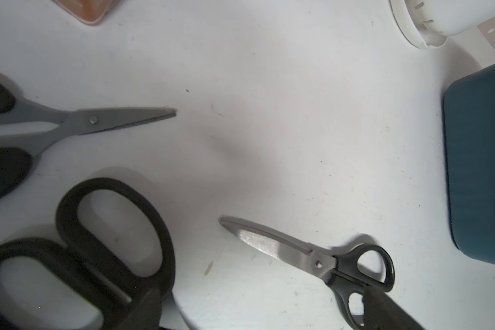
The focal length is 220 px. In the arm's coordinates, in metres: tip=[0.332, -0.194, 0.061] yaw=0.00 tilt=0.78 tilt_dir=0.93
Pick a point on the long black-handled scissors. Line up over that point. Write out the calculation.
Long black-handled scissors: at (3, 158)
Going straight down, the gripper lands at: (221, 267)
Offset right in the image ≈ -0.098 m
Offset up in the image ≈ 0.056 m
Image right, in the arm's axes = (cos(yaw), sin(yaw)) = (cos(0.00), sin(0.00)) = (1.000, 0.000)
Image up, in the arm's axes = (-sin(yaw), cos(yaw)) = (0.000, 1.000)
Move = offset right · image right + offset up · image up = -0.098 · (1.000, 0.000) + 0.056 · (0.000, 1.000) = (-0.098, 0.056) m
New position = tip + move = (0.332, -0.194) + (-0.098, 0.056) = (0.234, -0.138) m
Distance to move = √((-0.098)² + 0.056²) = 0.113 m
Lined up to begin with (within 0.02 m)? 0.113 ≥ 0.02, so no
